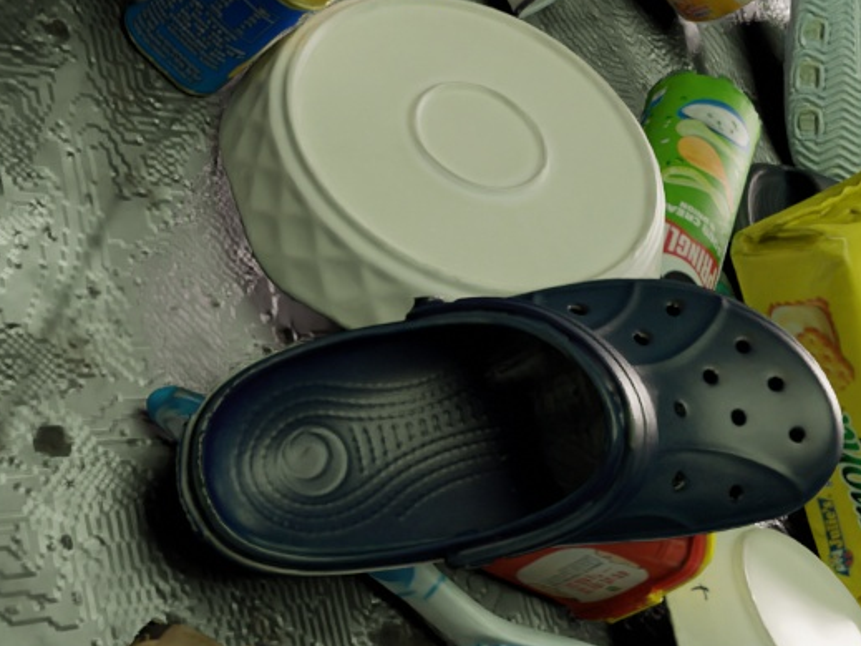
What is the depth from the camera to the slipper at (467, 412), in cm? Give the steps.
Edge pixels: (177, 471), (829, 382)
Actual size across the line of sight ≈ 24.0 cm
Size in the image = √((829 − 177)² + (471 − 382)²) = 658 px
Focal length ≈ 1520 px
Depth = focal length × actual size / size in the image = 1520 × 24.0 / 658 = 55.4 cm
